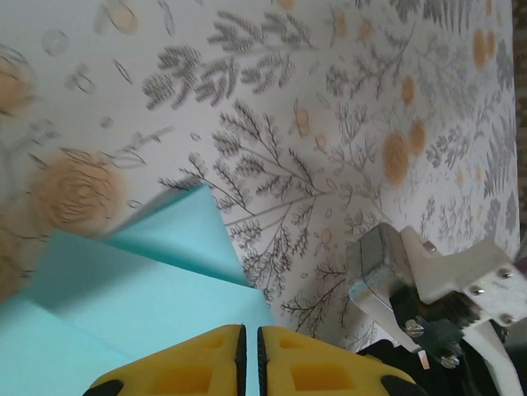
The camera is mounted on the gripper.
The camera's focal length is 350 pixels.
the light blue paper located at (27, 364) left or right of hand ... left
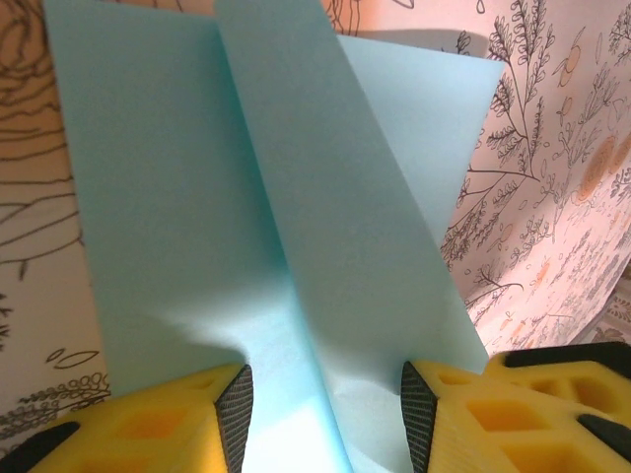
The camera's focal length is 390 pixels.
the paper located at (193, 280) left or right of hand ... left
